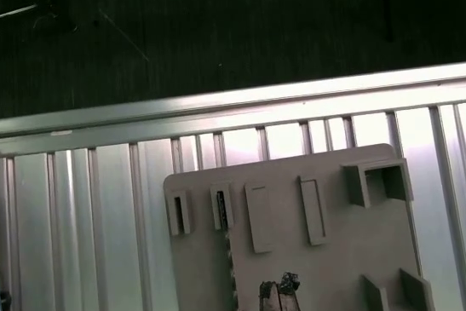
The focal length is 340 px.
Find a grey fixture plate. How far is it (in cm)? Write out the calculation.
Position in the image: (324, 217)
Edges: (175, 272), (412, 237)
Size in the image = sqrt((412 - 175)**2 + (272 - 237)**2) = 240 px
Actual size ~ 20.9 cm
Depth = focal length * actual size / size in the image = 340 * 20.9 / 240 = 29.6 cm
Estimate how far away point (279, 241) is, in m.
0.291
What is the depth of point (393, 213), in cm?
29.3
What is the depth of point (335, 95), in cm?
30.7
